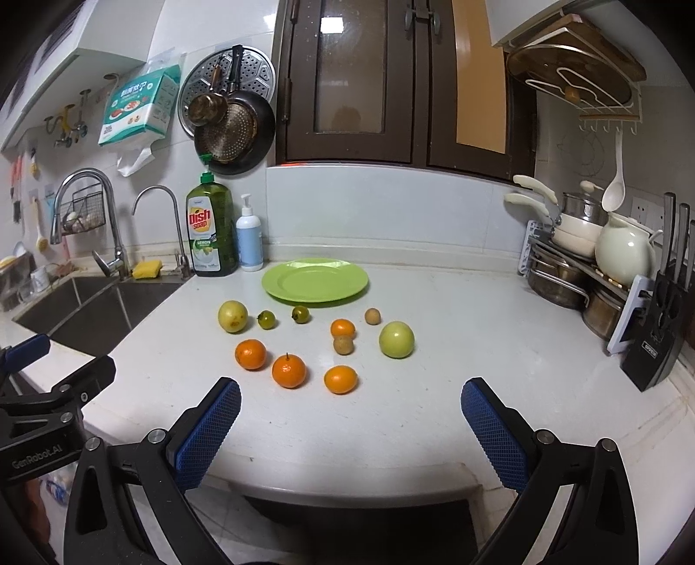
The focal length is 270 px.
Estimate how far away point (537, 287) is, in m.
0.56
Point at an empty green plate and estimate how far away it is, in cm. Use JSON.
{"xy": [315, 279], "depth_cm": 57.8}
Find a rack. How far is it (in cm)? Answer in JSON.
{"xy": [577, 260], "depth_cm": 44.9}
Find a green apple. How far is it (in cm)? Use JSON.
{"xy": [396, 339], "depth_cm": 34.4}
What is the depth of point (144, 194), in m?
0.60
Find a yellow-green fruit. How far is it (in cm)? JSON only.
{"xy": [232, 316], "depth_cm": 37.5}
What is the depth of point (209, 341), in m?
0.37
